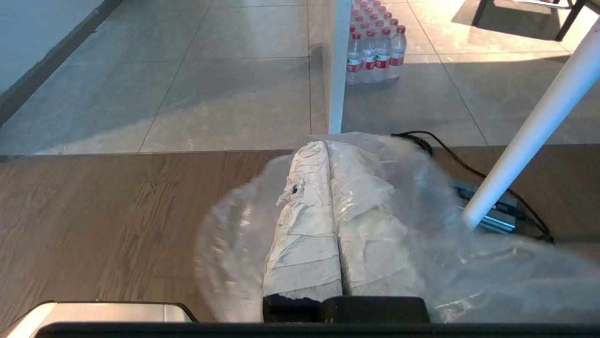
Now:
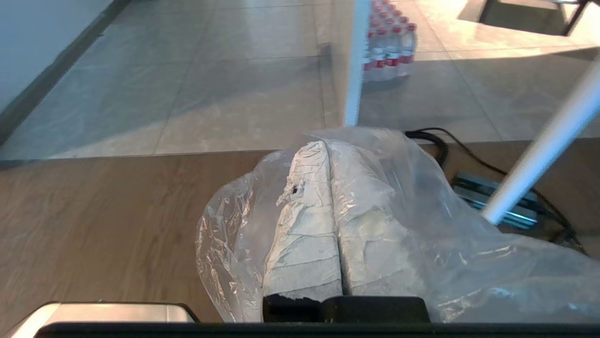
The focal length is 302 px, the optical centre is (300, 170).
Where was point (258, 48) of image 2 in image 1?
[250, 48]
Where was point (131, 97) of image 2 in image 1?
[121, 94]
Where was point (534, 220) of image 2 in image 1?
[513, 226]
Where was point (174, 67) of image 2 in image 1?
[165, 65]
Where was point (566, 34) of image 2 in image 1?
[558, 39]
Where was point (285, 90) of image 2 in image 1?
[274, 90]
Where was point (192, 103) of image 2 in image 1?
[180, 102]
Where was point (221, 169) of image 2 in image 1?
[205, 168]
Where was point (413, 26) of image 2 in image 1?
[402, 28]
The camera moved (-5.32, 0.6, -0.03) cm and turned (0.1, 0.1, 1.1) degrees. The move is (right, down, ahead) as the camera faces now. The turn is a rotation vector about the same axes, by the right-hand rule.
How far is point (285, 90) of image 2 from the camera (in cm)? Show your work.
Same point in image 1: (274, 90)
Lens distortion: small
Corrected for the turn = (274, 90) rotated by (-0.1, -0.1, -1.1) degrees = (272, 91)
Shift in x = 272 − 285 = -13 px
Pixels from centre = 272 − 300 = -28 px
Depth = (focal length × move right − pixels from centre × move ahead) / shift = (302 × (-5.32) − (-28) × (-0.03)) / (-13) = (-1606.64 − 0.84) / (-13) = -1607.48 / (-13) = 123.7 cm
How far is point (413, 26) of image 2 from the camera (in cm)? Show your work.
Same point in image 1: (402, 28)
Lens distortion: small
Corrected for the turn = (402, 28) rotated by (-0.1, -0.1, -1.1) degrees = (399, 27)
Shift in x = 399 − 413 = -14 px
Pixels from centre = 399 − 300 = 99 px
Depth = (focal length × move right − pixels from centre × move ahead) / shift = (302 × (-5.32) − 99 × (-0.03)) / (-14) = (-1606.64 − (-2.97)) / (-14) = -1603.67 / (-14) = 114.5 cm
